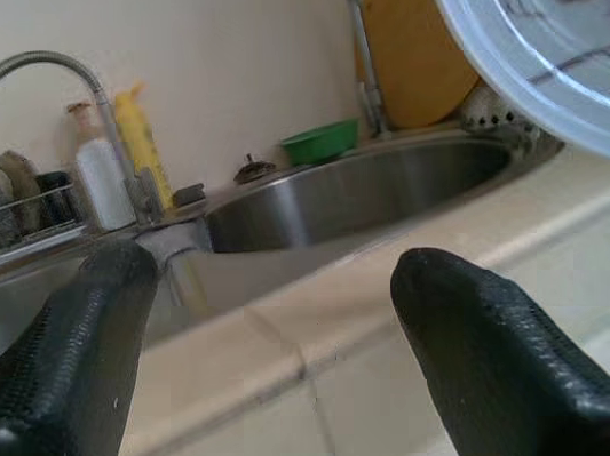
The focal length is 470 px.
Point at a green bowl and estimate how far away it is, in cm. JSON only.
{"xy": [318, 145], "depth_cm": 74.5}
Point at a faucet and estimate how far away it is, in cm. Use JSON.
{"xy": [370, 94], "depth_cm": 82.8}
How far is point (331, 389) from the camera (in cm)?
21.5
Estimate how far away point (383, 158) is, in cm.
70.7
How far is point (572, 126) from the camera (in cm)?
18.9
